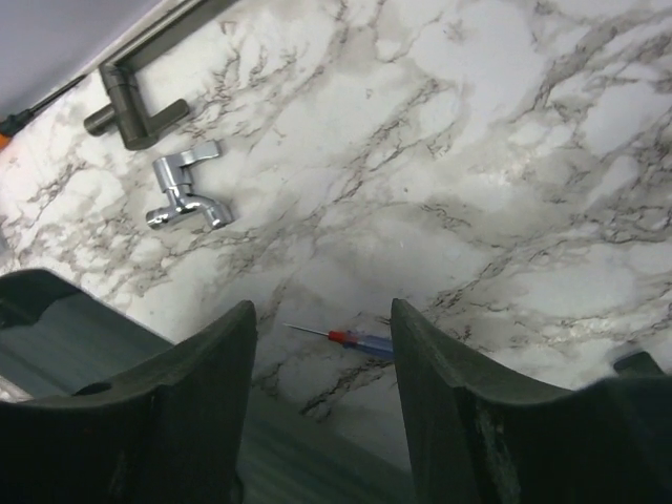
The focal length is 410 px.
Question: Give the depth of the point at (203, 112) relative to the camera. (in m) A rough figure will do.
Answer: 0.38 m

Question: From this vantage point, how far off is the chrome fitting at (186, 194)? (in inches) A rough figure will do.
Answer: 15 in

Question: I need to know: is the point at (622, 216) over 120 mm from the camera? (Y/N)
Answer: Y

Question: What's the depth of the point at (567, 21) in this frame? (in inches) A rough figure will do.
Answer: 11 in

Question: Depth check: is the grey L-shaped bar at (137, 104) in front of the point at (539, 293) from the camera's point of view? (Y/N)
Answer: N

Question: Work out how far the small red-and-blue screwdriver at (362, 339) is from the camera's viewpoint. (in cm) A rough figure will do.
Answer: 36 cm

